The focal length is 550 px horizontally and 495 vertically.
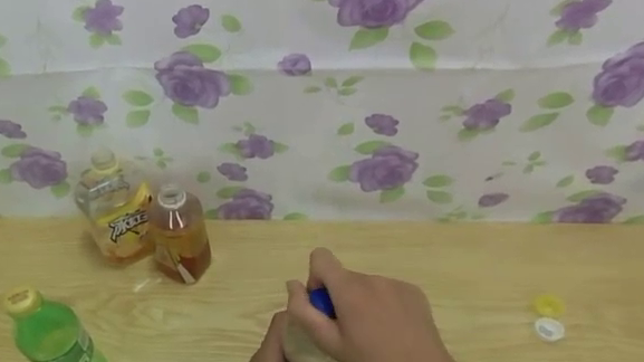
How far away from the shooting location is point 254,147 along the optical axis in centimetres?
68.9

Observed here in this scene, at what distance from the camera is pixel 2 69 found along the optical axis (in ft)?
1.772

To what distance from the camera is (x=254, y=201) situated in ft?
2.517

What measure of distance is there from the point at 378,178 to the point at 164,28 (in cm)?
35.0

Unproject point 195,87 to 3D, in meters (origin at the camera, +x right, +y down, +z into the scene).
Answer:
(-0.140, -0.117, 0.605)

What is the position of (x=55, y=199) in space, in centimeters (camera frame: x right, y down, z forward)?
(-37.9, 2.9, 72.8)

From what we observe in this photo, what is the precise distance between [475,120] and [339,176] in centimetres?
17.3

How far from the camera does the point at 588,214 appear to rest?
83.9 cm

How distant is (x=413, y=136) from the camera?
0.692 meters

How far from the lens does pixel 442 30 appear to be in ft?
1.896

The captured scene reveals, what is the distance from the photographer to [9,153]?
25.28 inches

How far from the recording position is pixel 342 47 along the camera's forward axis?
58.6 cm

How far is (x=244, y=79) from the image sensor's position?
23.85 inches

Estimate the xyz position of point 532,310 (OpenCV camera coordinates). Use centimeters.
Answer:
(25.1, 17.7, 74.6)

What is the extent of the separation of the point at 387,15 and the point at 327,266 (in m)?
0.279

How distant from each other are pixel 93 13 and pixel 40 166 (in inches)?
10.56
